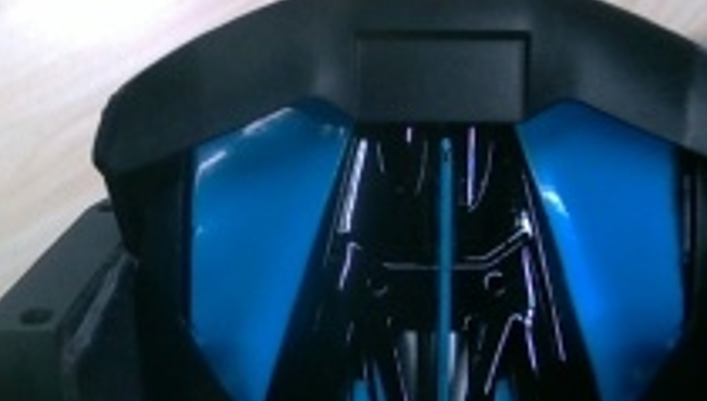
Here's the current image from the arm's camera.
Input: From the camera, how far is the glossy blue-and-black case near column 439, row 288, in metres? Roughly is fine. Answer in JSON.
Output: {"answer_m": 0.07}
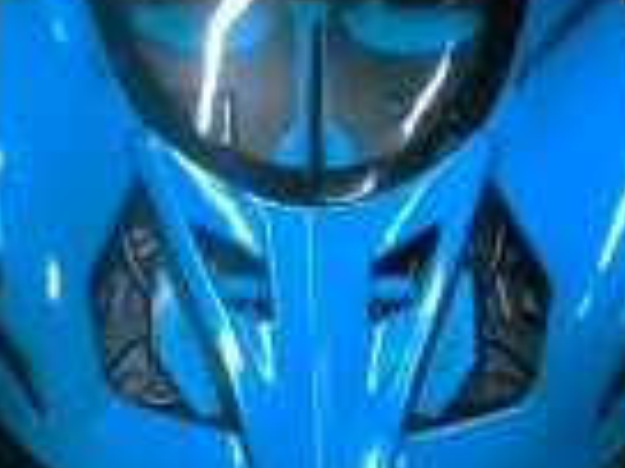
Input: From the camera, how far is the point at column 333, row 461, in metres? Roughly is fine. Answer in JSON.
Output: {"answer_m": 0.07}
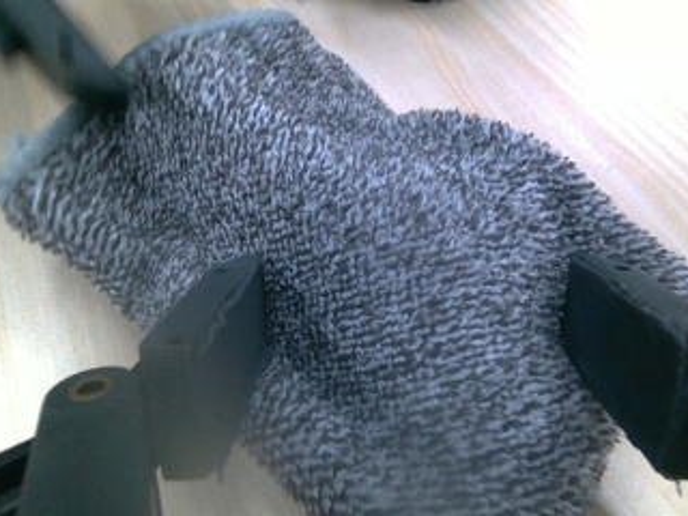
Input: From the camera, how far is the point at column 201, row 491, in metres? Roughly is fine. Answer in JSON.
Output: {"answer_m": 0.10}
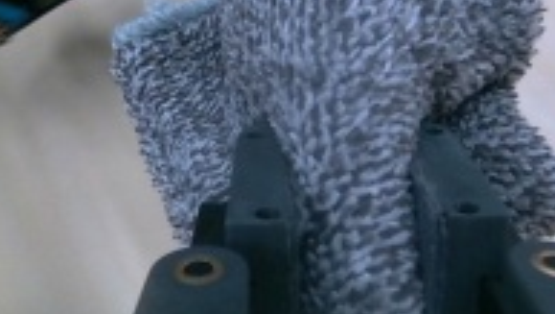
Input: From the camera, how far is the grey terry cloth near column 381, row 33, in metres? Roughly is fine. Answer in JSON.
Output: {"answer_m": 0.09}
